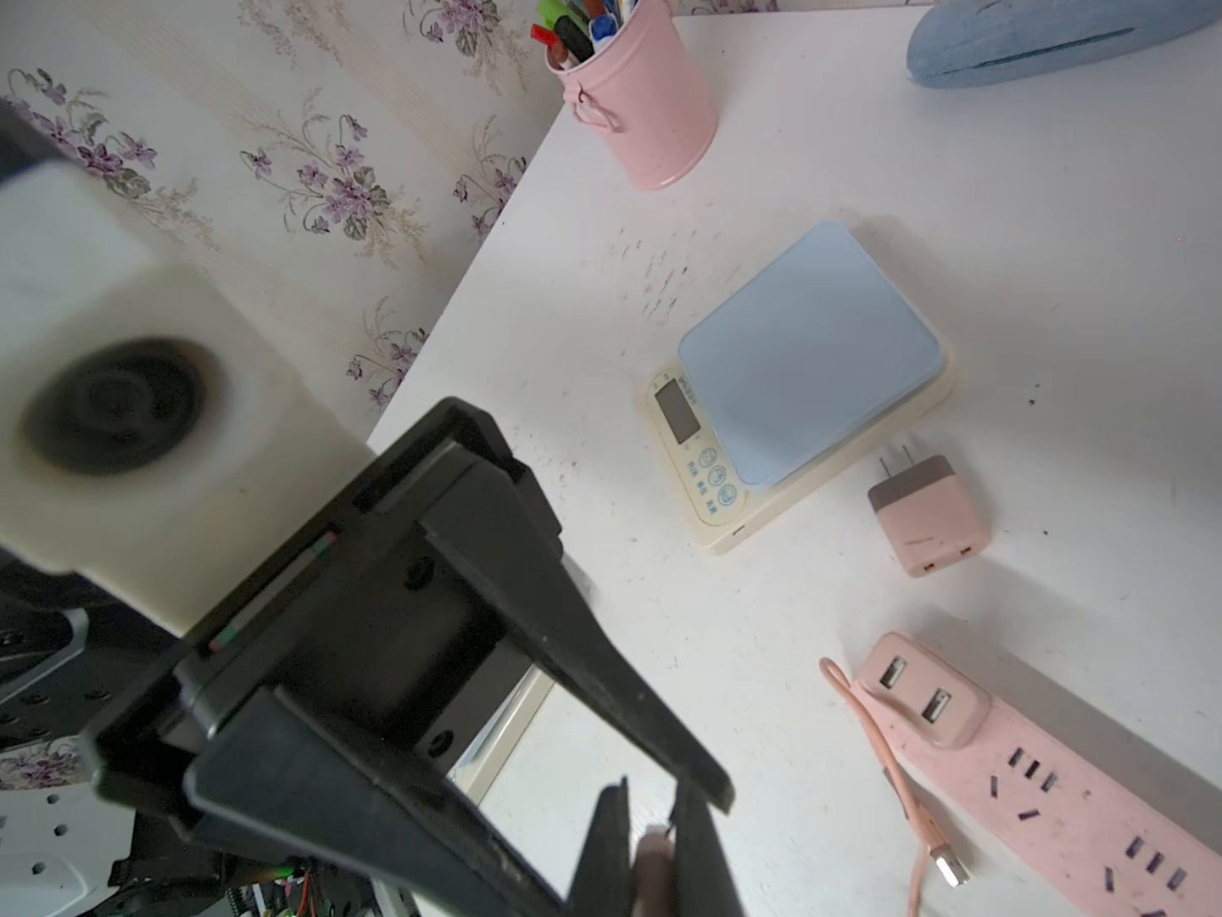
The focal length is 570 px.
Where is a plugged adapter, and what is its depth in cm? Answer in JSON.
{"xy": [934, 526], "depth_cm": 27.6}
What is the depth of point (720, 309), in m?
0.376
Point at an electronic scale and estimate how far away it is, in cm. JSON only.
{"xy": [816, 363], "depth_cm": 32.8}
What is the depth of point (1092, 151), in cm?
31.6
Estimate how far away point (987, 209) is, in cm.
33.7
